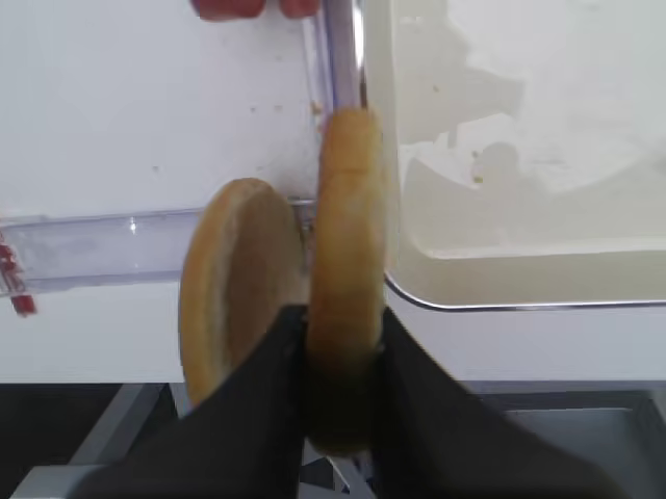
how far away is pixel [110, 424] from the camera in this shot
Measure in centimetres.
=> Pixel [110, 424] sits about 90.8 centimetres away.
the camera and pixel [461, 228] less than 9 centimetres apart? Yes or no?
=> No.
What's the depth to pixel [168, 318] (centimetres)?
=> I'd estimate 25.5 centimetres.
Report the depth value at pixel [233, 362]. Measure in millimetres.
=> Maybe 143 millimetres.
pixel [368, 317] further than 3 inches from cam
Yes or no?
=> Yes.
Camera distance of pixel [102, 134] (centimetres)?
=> 21.5 centimetres or so.
